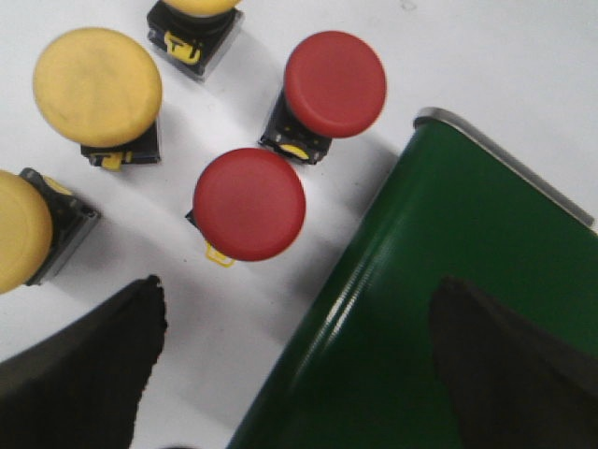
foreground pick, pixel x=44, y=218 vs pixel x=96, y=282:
pixel x=44, y=218
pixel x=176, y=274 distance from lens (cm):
21.6
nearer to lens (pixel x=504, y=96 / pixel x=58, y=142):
pixel x=58, y=142
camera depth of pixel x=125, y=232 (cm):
21.3
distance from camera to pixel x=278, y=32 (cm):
23.6
